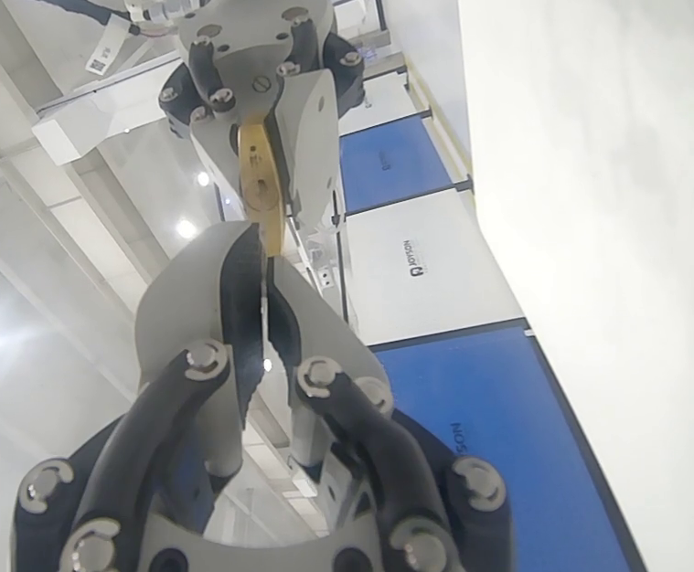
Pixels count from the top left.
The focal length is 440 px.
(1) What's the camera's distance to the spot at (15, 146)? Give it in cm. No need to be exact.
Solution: 302 cm
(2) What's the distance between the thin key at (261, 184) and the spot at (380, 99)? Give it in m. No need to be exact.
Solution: 5.47 m
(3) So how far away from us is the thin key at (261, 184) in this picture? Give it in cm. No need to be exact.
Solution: 16 cm
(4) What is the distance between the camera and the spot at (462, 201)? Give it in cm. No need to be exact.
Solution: 365 cm
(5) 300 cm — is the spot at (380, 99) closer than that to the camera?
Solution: no
